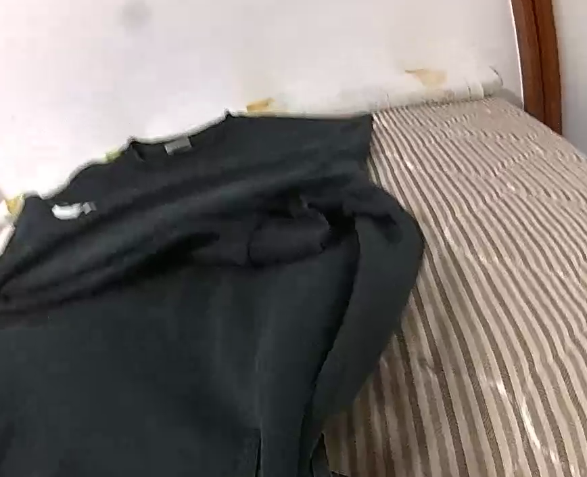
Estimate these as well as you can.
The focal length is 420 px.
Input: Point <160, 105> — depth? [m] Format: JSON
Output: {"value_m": 0.649}
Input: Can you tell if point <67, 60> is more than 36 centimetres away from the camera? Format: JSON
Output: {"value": true}
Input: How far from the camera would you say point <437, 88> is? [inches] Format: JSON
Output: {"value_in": 22.0}
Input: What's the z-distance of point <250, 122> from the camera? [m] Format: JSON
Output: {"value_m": 0.573}
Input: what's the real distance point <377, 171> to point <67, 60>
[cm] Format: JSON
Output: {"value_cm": 55.3}
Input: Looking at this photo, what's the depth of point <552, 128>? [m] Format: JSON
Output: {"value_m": 0.587}
